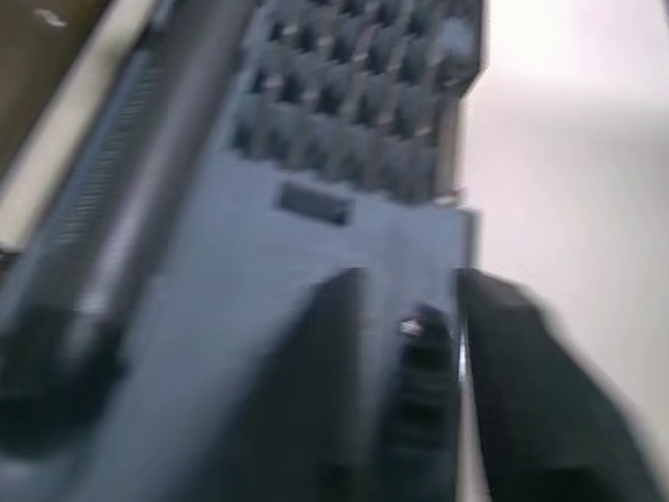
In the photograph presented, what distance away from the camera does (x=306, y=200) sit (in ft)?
0.381

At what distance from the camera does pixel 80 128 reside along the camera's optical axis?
0.117m

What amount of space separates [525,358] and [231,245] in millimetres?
56

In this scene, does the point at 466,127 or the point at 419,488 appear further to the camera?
the point at 466,127

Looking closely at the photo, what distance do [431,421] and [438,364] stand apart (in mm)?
10

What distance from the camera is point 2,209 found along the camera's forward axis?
103mm

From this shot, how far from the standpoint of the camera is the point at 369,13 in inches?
5.69

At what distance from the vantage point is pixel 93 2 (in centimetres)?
13.3

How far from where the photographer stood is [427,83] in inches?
5.47

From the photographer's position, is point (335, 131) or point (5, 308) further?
point (335, 131)

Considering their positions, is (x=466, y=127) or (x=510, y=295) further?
(x=466, y=127)

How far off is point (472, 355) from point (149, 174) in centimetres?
6.3

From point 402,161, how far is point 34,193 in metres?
0.073

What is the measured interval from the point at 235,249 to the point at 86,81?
0.053m

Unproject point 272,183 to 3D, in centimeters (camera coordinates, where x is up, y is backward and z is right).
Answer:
(1.3, -11.6, -1.2)

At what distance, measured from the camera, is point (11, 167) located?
0.106m

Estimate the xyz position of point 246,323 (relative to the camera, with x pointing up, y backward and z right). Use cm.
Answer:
(-1.2, -9.9, -1.5)

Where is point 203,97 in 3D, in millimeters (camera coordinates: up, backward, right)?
(31, -116, -26)

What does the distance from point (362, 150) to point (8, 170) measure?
6.8 cm

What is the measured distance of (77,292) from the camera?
0.296 feet

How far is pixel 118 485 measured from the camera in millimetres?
83
